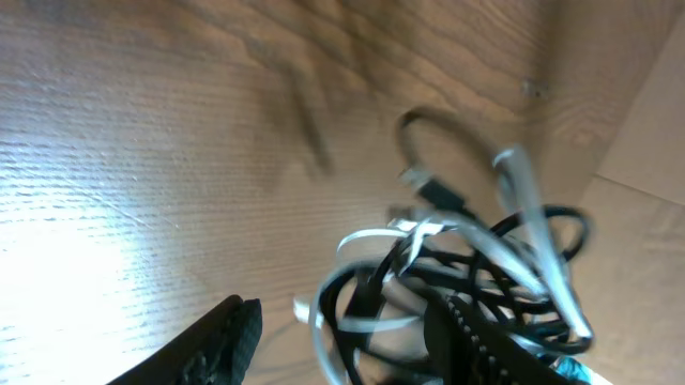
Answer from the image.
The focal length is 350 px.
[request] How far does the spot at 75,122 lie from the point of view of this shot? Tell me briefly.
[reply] Roughly 137 millimeters.
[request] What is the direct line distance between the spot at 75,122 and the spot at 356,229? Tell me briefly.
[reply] I get 201 millimeters.
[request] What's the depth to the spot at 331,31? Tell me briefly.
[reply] 194 millimeters.
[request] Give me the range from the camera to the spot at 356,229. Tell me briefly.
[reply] 290 millimeters from the camera.
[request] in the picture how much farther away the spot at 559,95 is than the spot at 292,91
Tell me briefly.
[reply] Estimated 250 millimeters.
